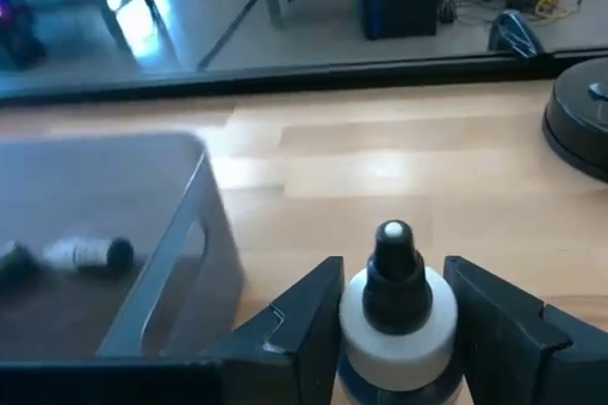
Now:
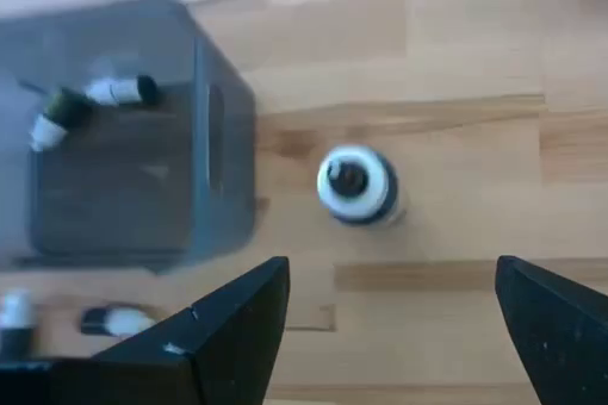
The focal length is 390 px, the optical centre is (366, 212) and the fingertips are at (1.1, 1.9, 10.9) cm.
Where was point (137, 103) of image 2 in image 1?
[100, 268]
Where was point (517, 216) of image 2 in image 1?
out of view
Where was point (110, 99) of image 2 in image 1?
[68, 262]
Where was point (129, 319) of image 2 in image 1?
out of view
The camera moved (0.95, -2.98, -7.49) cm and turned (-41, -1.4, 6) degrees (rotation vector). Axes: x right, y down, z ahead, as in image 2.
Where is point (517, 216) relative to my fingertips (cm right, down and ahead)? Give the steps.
Same point in image 1: out of view, so can't triangulate
Depth by eye ~ 23.4 cm
Right of the camera = (x - centre x) * depth / focal length = (517 - 366) * 23.4 / 390 = 9.1 cm
Down from the camera = (y - centre y) * depth / focal length = (216 - 212) * 23.4 / 390 = 0.2 cm
From the fingertips = (right, down, depth) - fingertips = (9.1, 0.2, 23.4) - (1.1, 1.9, 10.9) = (8.0, -1.7, 12.5) cm
Between the fingers? no
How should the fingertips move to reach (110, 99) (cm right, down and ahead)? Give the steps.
Same point in image 1: (68, 262)
Lens distortion: small
With the camera's turn undone = (68, 262) rotated by (41, 1.4, -6) degrees = (30, -6)
Parallax in y = -6 - 99 = -105 px
Pixels from centre = -6 - 212 = -218 px
Depth = (focal length * move down - pixels from centre * move ahead) / parallax = (390 * (-2.98) - (-218) * (-7.49)) / (-105) = (-1162.2 - 1632.82) / (-105) = -2795.02 / (-105) = 26.6 cm
Right of the camera ~ -17.7 cm
Down from the camera ~ -7.8 cm
From the fingertips = (right, down, depth) - fingertips = (-17.7, -7.8, 26.6) - (1.1, 1.9, 10.9) = (-18.8, -9.7, 15.7) cm
Between the fingers? no
